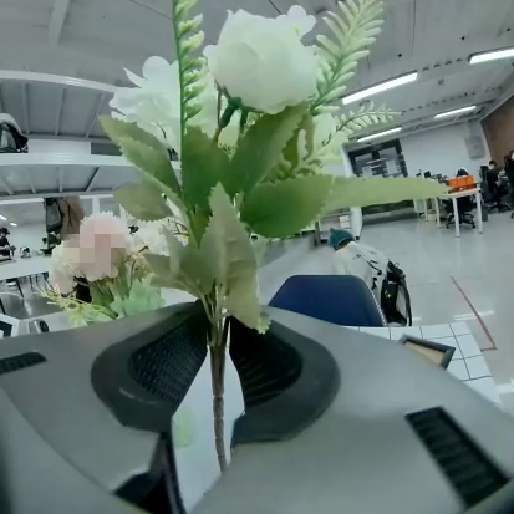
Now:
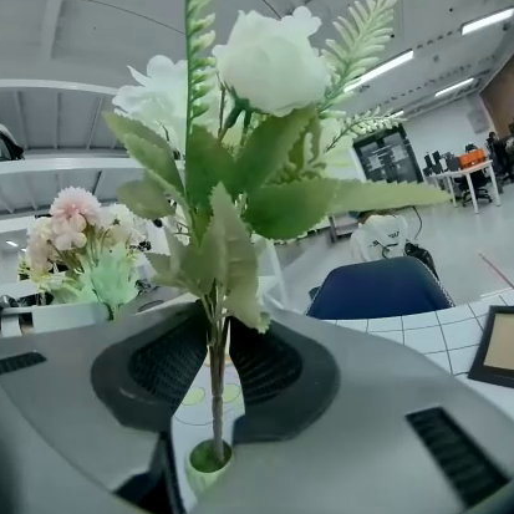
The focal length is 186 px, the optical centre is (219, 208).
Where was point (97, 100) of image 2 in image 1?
[100, 96]
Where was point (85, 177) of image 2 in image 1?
[83, 170]
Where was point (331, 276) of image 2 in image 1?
[288, 283]
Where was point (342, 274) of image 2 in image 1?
[298, 282]
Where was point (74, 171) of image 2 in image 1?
[73, 165]
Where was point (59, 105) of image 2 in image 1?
[63, 97]
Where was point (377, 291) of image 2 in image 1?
[322, 301]
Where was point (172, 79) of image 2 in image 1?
moved
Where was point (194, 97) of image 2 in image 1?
moved
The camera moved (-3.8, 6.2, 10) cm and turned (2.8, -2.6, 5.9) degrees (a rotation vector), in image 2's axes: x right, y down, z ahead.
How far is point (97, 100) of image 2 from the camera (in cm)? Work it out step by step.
Same point in image 1: (100, 96)
Lens distortion: too large to triangulate
Depth: about 82.4 cm
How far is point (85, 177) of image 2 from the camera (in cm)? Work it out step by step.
Same point in image 1: (83, 170)
Lens distortion: too large to triangulate
Depth: about 76.1 cm
